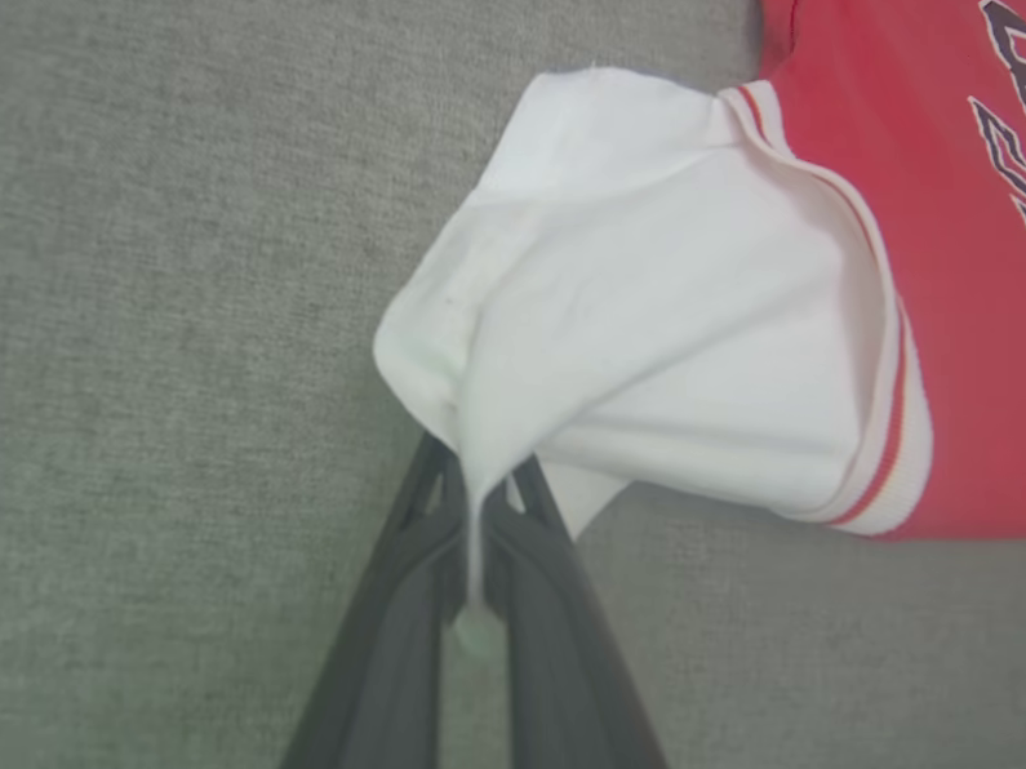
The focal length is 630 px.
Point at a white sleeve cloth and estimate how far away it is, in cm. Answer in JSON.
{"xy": [630, 333], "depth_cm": 12.4}
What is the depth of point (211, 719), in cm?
11.2
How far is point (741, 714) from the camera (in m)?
0.143
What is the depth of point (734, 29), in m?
0.185
